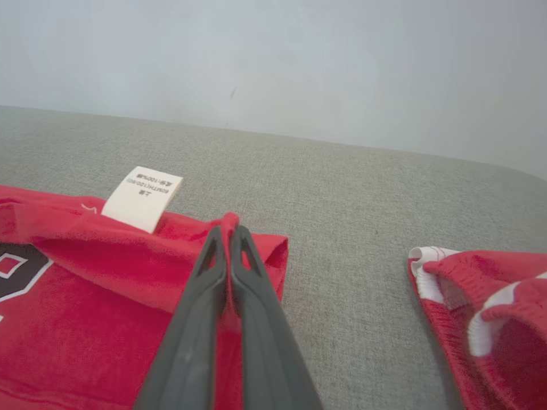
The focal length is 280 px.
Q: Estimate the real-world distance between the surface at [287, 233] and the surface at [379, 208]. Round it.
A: 8 cm
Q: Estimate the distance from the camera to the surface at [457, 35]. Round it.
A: 36 cm
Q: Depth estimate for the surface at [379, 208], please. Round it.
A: 24 cm
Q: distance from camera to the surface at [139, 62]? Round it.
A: 46 cm
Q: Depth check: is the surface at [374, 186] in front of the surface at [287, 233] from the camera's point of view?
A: No
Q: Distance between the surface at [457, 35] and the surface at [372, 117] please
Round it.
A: 13 cm
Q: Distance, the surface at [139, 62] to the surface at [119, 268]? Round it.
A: 45 cm
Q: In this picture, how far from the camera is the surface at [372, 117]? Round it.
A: 44 cm
